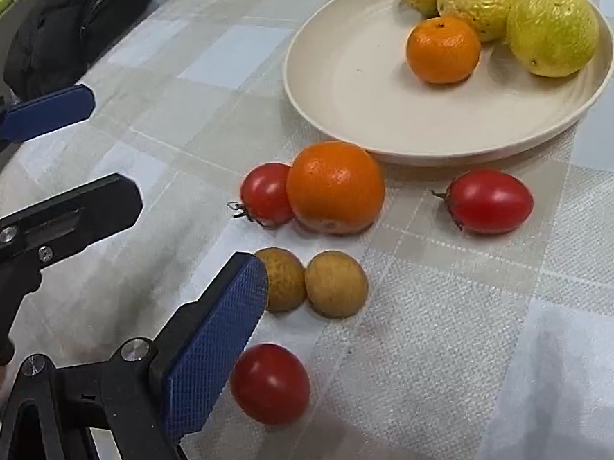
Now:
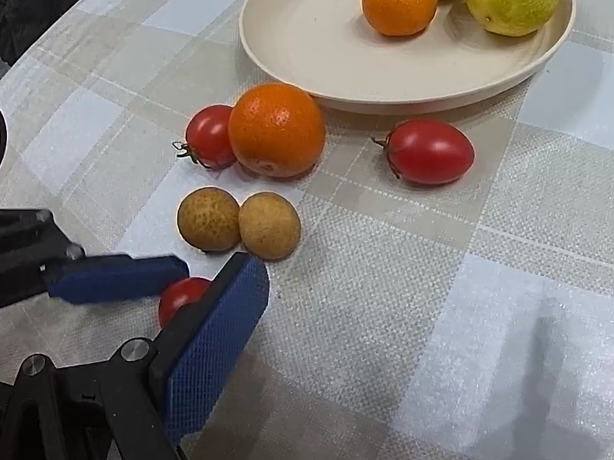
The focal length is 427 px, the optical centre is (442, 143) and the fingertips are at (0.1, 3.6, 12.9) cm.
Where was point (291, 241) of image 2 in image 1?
[360, 298]
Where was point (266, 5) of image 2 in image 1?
[308, 57]
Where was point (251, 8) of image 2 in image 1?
[294, 61]
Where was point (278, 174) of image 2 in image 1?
[339, 230]
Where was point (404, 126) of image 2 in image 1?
[464, 178]
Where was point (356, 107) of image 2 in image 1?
[413, 161]
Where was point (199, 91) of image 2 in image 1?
[247, 147]
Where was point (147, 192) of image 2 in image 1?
[203, 251]
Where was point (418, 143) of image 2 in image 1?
[478, 194]
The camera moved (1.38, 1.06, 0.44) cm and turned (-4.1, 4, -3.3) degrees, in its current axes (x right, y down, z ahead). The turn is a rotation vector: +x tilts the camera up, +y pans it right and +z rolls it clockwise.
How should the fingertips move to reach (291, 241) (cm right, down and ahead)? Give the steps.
Match in image 1: (360, 298)
Lens distortion: too large to triangulate
Estimated depth ≈ 17.5 cm
Right of the camera ≈ -6.6 cm
Down from the camera ≈ 4.3 cm
Offset = (right, down, depth) − fingertips = (-6.6, 4.3, 17.5) − (0.1, 3.6, 12.9) = (-6.7, 0.7, 4.6) cm
If I closed now, would that point be between the fingertips? no
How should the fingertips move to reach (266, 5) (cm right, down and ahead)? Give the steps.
Match in image 1: (308, 57)
Lens distortion: too large to triangulate
Estimated depth ≈ 28.6 cm
Right of the camera ≈ -13.1 cm
Down from the camera ≈ -10.3 cm
Offset = (right, down, depth) − fingertips = (-13.1, -10.3, 28.6) − (0.1, 3.6, 12.9) = (-13.2, -13.9, 15.7) cm
If I closed now, would that point be between the fingertips? no
